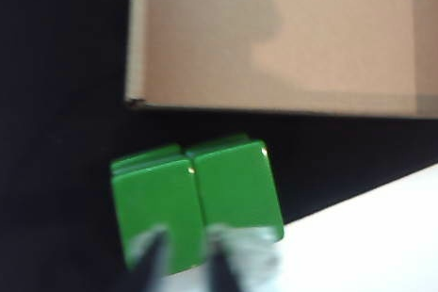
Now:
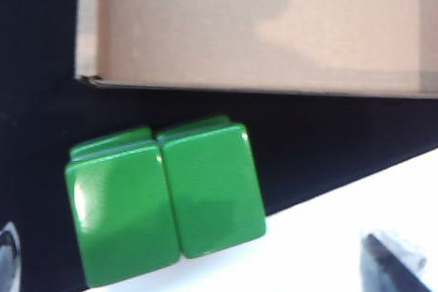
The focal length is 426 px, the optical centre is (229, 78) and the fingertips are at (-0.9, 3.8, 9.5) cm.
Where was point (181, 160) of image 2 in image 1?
[209, 172]
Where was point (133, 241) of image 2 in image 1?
[169, 243]
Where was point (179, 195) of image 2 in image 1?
[208, 203]
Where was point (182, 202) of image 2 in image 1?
[211, 209]
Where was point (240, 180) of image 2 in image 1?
[261, 190]
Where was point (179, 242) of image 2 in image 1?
[208, 244]
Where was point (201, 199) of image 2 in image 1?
[227, 207]
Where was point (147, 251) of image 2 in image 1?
[181, 251]
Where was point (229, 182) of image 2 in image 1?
[251, 192]
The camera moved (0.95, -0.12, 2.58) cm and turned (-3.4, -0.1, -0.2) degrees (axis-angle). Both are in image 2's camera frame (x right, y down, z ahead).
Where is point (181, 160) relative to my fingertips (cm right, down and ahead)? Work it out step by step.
Same point in image 1: (209, 172)
Lens distortion: small
Without the rotation = (209, 172) rotated by (3.4, 0.1, 0.2) degrees = (210, 146)
Disparity in x = 210 − 181 = 29 px
Pixels from centre = 210 − 229 = -19 px
Depth = (focal length × move right − pixels from centre × move ahead) ÷ disparity = (426 × 0.95 − (-19) × 2.58) ÷ 29 = (404.7 − (-49.02)) ÷ 29 = 453.72 ÷ 29 = 15.6 cm
Right of the camera = (x − centre x) × depth ÷ focal length = (181 − 229) × 15.6 ÷ 426 = -1.8 cm
Down from the camera = (y − centre y) × depth ÷ focal length = (160 − 78) × 15.6 ÷ 426 = 3.0 cm
Offset = (right, down, depth) − fingertips = (-1.8, 3.0, 15.6) − (-0.9, 3.8, 9.5) = (-0.9, -0.8, 6.1) cm
Would closing now pinch that exact spot? no
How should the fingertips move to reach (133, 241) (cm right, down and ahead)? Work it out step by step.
Same point in image 1: (169, 243)
Lens distortion: small
Without the rotation = (169, 243) rotated by (3.4, 0.1, 0.2) degrees = (170, 214)
Disparity in x = 170 − 133 = 37 px
Pixels from centre = 170 − 229 = -59 px
Depth = (focal length × move right − pixels from centre × move ahead) ÷ disparity = (426 × 0.95 − (-59) × 2.58) ÷ 37 = (404.7 − (-152.22)) ÷ 37 = 556.92 ÷ 37 = 15.1 cm
Right of the camera = (x − centre x) × depth ÷ focal length = (133 − 229) × 15.1 ÷ 426 = -3.4 cm
Down from the camera = (y − centre y) × depth ÷ focal length = (241 − 78) × 15.1 ÷ 426 = 5.8 cm
Offset = (right, down, depth) − fingertips = (-3.4, 5.8, 15.1) − (-0.9, 3.8, 9.5) = (-2.5, 2.0, 5.6) cm
Would closing now pinch that exact spot? no
